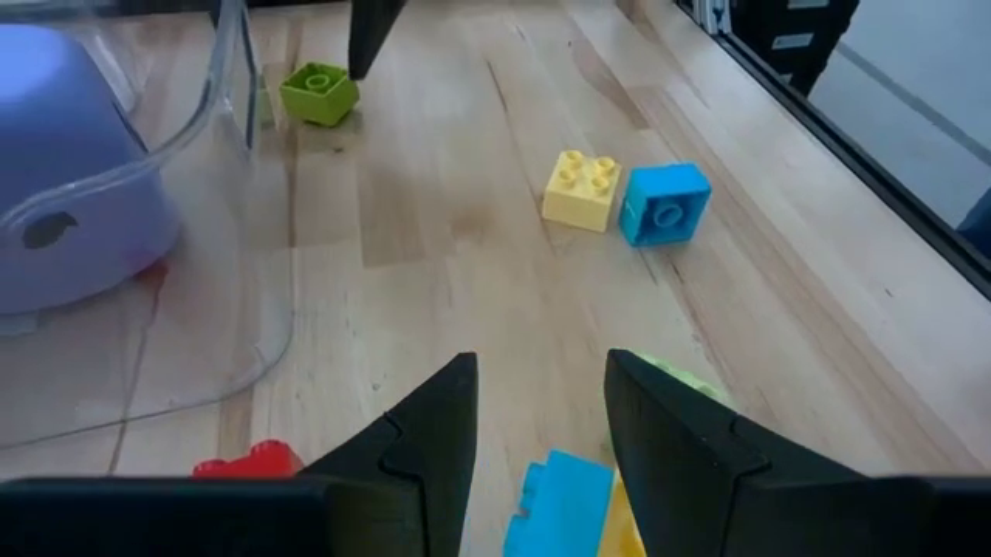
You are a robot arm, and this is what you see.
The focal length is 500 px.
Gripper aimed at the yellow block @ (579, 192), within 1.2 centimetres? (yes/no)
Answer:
No.
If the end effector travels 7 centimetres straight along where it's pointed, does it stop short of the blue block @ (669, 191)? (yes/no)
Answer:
Yes.
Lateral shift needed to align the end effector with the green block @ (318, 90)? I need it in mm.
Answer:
From here, 116 millimetres to the left.
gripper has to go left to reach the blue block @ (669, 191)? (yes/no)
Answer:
No.
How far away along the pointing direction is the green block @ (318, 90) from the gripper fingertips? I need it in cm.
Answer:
I'd say 21 centimetres.
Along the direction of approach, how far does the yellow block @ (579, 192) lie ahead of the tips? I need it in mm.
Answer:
141 millimetres along the approach axis.
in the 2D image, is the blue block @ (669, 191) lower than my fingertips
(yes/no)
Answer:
No.
